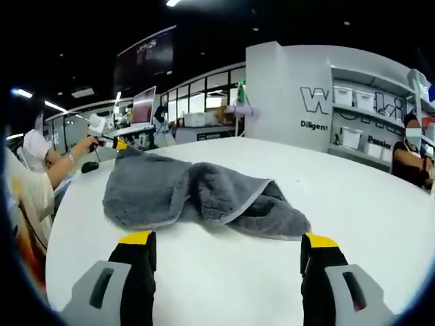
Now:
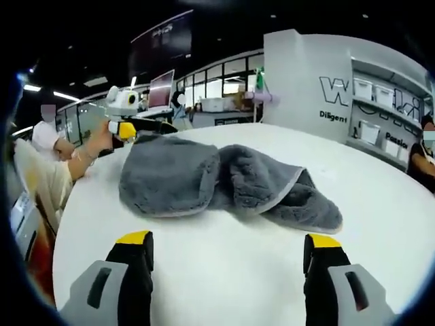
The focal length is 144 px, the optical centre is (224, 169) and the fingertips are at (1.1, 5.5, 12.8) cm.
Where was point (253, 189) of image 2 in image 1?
[217, 202]
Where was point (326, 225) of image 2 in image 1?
[292, 232]
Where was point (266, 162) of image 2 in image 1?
[232, 177]
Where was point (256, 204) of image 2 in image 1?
[220, 215]
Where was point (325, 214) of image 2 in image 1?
[290, 222]
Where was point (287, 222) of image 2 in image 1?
[251, 231]
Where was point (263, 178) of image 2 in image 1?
[227, 192]
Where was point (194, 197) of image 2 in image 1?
[166, 211]
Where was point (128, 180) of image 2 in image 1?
[111, 195]
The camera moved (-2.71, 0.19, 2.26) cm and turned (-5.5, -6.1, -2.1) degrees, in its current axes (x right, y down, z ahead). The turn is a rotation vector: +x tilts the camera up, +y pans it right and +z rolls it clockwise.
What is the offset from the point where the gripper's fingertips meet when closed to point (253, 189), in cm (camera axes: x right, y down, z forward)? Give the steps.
Match in image 1: (217, 202)
Lens distortion: small
With the camera's turn undone = (217, 202) rotated by (5.5, 6.1, 2.1) degrees = (231, 188)
Disparity in x = 231 - 253 = -22 px
Pixels from centre = 231 - 224 = 7 px
Depth = (focal length * move right - pixels from centre * move ahead) / disparity = (144 * (-2.71) - 7 * 2.26) / (-22) = (-390.24 - 15.82) / (-22) = -406.06 / (-22) = 18.5 cm
Right of the camera = (x - centre x) * depth / focal length = (253 - 224) * 18.5 / 144 = 3.7 cm
Down from the camera = (y - centre y) * depth / focal length = (189 - 169) * 18.5 / 144 = 2.6 cm
From the fingertips = (right, down, depth) - fingertips = (3.7, 2.6, 18.5) - (1.1, 5.5, 12.8) = (2.6, -2.9, 5.7) cm
Between the fingers? no
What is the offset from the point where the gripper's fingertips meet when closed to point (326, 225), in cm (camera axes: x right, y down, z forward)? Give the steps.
Match in image 1: (292, 232)
Lens distortion: too large to triangulate
Depth: about 15.3 cm
Right of the camera: about 14.1 cm
Down from the camera: about 7.7 cm
From the fingertips = (right, down, depth) - fingertips = (14.1, 7.7, 15.3) - (1.1, 5.5, 12.8) = (13.0, 2.2, 2.5) cm
Between the fingers? no
